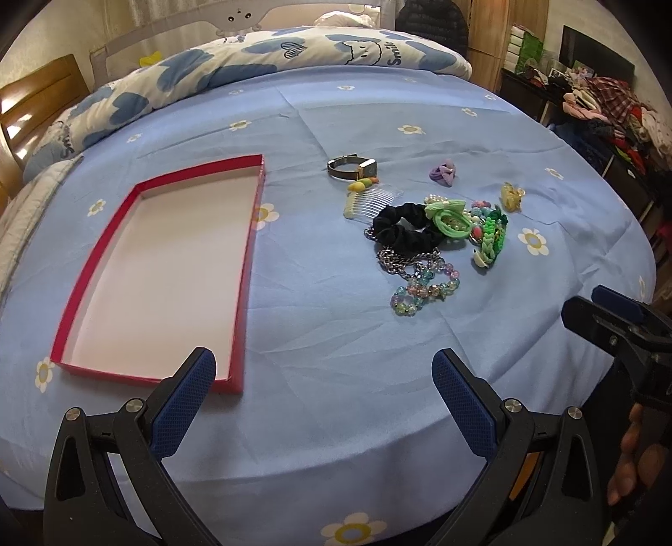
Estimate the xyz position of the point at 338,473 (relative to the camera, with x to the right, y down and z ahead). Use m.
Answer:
(0.009, 0.120, 0.125)

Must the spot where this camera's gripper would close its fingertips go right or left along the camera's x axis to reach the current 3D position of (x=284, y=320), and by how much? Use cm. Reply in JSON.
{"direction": "left", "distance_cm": 3.0}

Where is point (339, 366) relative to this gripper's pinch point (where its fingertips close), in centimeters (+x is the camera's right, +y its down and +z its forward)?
(1.1, 2.7, 4.0)

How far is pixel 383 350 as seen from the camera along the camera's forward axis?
0.574ft

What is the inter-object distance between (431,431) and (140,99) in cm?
104.2

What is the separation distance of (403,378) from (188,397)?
134 mm

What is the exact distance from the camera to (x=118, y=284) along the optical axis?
220mm

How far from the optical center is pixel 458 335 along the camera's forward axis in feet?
0.577

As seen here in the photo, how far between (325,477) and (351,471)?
0.016m

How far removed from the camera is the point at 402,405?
5.86 inches

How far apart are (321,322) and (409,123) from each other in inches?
17.35

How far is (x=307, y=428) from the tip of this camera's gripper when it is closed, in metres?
0.063

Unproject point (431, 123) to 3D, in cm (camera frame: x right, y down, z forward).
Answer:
(22.0, -31.5, 43.4)

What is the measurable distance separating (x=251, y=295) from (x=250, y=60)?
33.56 inches

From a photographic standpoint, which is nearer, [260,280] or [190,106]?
[260,280]

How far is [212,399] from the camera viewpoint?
154 millimetres

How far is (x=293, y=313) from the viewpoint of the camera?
19.8 centimetres

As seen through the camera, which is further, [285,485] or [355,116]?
[355,116]

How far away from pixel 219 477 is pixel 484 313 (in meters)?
0.235

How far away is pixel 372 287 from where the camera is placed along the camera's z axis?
211 millimetres

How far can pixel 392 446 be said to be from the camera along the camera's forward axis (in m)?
0.133

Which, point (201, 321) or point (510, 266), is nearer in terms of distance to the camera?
point (201, 321)

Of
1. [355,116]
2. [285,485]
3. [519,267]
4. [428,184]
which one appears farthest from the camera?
[355,116]

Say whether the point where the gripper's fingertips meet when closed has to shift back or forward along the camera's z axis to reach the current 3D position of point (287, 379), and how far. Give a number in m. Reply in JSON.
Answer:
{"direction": "forward", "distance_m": 0.035}

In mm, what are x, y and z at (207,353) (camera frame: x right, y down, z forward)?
(-52, 34, 103)

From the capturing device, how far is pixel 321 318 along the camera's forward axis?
0.195 m

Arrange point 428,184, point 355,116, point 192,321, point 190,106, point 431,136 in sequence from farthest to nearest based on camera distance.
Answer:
point 190,106
point 355,116
point 431,136
point 428,184
point 192,321
